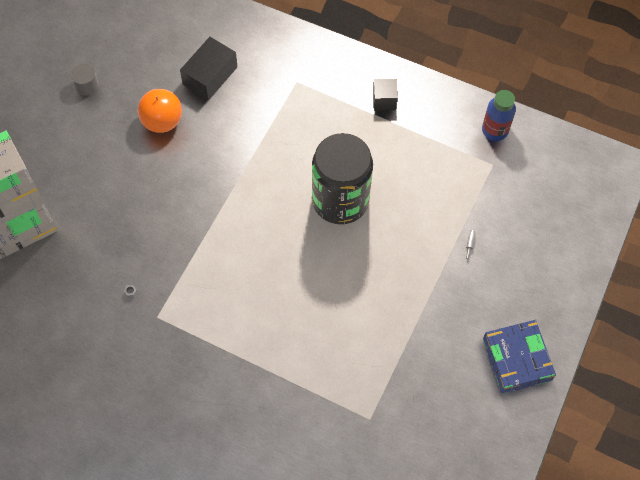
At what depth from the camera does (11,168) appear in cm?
142.5

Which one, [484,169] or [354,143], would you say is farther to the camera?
[484,169]

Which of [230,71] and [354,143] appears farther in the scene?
[230,71]

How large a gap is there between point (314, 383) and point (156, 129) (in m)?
0.462

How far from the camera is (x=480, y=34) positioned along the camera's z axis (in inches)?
109.68

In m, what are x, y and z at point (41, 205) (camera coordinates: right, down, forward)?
(-0.394, -0.049, 1.522)

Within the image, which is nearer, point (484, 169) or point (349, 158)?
point (349, 158)

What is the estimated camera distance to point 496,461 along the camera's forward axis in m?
1.467

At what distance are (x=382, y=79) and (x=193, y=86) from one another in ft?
0.975

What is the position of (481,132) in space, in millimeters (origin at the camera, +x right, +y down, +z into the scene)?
(253, -168, 1682)

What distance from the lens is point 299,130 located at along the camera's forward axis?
5.513ft

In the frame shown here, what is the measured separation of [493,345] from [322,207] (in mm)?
317

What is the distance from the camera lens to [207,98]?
66.82 inches

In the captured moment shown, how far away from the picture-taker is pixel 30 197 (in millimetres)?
1490

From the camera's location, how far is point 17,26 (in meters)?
1.757

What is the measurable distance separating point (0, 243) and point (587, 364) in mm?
1398

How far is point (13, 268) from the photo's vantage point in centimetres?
157.9
